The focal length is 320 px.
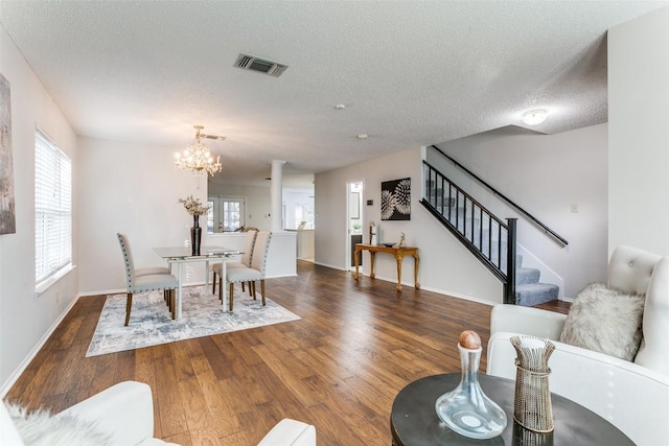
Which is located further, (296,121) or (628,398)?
(296,121)

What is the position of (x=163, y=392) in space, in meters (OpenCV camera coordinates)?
(-1.13, 1.12, 2.14)

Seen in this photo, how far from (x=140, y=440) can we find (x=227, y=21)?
224cm

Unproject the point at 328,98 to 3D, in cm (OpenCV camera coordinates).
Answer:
(-6, -131, 340)

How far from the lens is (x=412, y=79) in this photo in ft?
9.66

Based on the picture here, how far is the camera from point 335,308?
423cm

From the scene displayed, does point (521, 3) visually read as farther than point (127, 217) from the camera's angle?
No

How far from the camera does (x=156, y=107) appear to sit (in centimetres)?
359

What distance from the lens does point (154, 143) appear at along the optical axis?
17.3 ft

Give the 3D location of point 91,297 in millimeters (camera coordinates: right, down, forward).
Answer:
(-3622, 1106, 4828)

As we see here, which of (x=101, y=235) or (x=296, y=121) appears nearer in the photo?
(x=296, y=121)

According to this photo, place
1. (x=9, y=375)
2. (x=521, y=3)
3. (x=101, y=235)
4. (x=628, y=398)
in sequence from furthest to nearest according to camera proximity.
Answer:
(x=101, y=235)
(x=9, y=375)
(x=521, y=3)
(x=628, y=398)

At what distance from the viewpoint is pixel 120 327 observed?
341 centimetres

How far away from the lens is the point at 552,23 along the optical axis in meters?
2.10

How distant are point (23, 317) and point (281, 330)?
82.5 inches

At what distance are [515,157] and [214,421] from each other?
5.48 meters

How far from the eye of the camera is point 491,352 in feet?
5.05

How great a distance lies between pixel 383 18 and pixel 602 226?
4226 millimetres

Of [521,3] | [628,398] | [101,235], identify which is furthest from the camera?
[101,235]

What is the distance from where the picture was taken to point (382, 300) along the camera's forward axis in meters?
4.69

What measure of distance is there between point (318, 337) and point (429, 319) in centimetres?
140

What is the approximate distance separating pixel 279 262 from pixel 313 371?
14.5 feet

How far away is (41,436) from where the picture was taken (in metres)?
0.71
